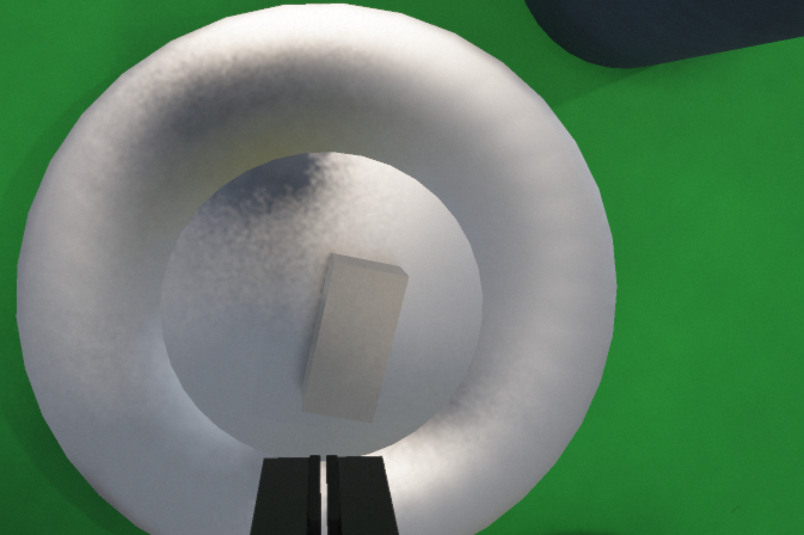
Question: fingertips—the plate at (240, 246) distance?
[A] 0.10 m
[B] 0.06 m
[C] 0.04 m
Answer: [A] 0.10 m

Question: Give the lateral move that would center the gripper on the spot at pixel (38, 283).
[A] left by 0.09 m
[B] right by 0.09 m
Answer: [A] left by 0.09 m

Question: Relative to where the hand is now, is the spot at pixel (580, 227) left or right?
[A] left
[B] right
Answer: [B] right

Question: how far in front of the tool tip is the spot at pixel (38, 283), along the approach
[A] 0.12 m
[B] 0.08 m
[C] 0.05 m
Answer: [B] 0.08 m

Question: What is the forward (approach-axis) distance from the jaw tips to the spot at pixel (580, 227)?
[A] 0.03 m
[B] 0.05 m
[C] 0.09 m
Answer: [C] 0.09 m

